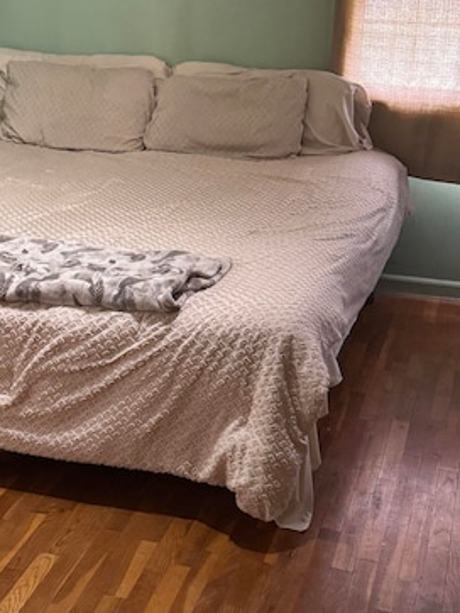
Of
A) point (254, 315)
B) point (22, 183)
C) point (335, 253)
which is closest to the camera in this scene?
point (254, 315)

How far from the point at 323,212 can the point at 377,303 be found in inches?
41.0

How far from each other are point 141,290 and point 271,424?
0.48 meters

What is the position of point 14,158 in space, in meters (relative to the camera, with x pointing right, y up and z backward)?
(-0.87, 0.59, -4.00)

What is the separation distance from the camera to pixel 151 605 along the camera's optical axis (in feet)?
7.69

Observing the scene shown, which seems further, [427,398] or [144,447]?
[427,398]

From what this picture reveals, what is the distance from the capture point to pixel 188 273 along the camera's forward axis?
2725mm

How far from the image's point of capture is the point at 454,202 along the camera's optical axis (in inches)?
168

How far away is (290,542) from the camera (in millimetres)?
2612

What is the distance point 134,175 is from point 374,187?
2.91 ft

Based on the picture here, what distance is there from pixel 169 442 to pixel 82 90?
6.70ft

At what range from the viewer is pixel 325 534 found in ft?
8.73

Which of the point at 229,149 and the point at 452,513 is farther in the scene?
the point at 229,149

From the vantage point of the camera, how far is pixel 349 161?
390cm

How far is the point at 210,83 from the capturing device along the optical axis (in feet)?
13.4

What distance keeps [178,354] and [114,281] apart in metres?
0.27

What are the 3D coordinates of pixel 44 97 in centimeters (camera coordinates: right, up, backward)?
(-78, 88, -422)

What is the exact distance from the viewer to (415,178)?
4.21 meters

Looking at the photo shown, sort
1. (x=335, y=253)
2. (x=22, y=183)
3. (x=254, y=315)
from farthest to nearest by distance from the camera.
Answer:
(x=22, y=183) > (x=335, y=253) > (x=254, y=315)

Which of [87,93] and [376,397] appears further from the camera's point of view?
[87,93]

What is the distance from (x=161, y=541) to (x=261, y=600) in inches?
13.7

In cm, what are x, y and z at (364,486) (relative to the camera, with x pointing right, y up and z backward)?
(39, -52, -291)

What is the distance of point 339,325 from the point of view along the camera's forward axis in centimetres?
280
